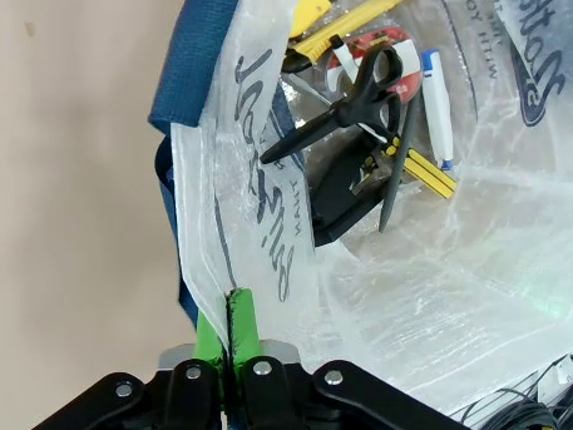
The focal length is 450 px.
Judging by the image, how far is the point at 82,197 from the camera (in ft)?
1.119

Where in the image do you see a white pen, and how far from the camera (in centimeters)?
[435,104], 31.7 centimeters

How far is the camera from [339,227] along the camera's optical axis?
311 mm

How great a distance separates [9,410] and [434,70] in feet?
1.580

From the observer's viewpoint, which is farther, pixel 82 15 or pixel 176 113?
pixel 82 15

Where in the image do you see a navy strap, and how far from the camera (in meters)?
[206, 49], 0.115 meters

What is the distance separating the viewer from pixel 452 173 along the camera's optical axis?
33.8cm

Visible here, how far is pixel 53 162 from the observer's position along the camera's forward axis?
0.329 meters

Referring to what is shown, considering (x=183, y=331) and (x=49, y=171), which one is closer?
(x=49, y=171)

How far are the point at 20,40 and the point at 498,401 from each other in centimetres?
86.0

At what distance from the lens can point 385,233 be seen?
34.6cm

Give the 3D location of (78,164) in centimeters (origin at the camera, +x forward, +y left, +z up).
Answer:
(33.5, 16.6, 4.0)

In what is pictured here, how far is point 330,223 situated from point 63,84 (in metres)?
0.234

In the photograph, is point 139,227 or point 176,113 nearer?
point 176,113

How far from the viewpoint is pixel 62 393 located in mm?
367

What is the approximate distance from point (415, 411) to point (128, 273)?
31.4 centimetres

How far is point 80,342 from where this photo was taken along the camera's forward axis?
363 millimetres

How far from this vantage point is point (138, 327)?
1.224ft

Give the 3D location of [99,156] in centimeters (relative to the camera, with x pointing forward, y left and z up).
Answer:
(33.9, 14.8, 4.7)
